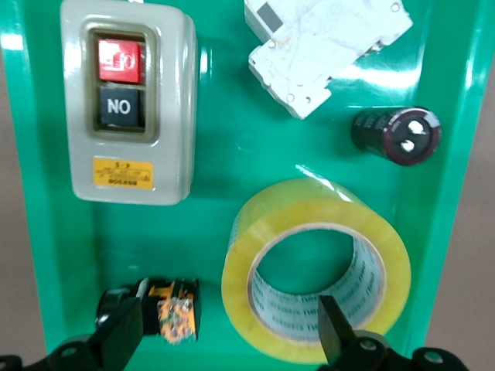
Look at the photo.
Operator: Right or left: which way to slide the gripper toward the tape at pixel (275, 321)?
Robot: Pretty sure it's right.
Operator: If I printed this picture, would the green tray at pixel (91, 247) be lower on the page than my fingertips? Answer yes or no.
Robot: No.
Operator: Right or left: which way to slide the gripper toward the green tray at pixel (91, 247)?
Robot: Pretty sure it's left.
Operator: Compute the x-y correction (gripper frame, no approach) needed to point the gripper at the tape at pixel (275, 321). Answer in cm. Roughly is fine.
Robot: Shift 3cm to the right and 3cm down.
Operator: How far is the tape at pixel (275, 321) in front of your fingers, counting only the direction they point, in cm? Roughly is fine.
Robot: Approx. 3cm.
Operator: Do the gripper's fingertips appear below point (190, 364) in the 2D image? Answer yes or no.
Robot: No.
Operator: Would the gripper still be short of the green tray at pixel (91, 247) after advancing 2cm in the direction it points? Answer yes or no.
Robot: Yes.
